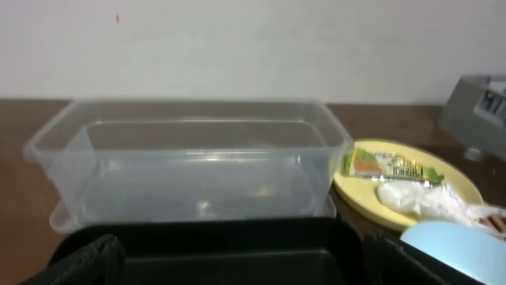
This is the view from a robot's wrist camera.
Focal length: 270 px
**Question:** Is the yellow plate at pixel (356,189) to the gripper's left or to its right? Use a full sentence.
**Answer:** Measured against the claw, the yellow plate at pixel (356,189) lies right.

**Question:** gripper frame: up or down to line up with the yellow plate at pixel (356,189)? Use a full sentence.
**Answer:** To aim directly at the yellow plate at pixel (356,189), the end effector must shift, in its own frame, down.

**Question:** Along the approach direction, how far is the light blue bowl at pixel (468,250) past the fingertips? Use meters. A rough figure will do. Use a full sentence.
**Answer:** To be level with the light blue bowl at pixel (468,250), the gripper must still advance 0.11 m.

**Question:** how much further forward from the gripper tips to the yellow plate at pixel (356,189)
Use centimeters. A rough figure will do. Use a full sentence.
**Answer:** Measured along the approach axis, the fingertips are short of the yellow plate at pixel (356,189) by 23 cm.

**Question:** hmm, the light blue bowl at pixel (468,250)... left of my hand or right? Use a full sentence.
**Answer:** To bring the tool in line with the light blue bowl at pixel (468,250), nudge it right.

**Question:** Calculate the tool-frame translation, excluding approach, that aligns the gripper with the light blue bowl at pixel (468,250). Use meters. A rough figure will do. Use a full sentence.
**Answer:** The alignment correction needed for the light blue bowl at pixel (468,250) in the gripper's own frame is 0.21 m to the right and 0.12 m down.

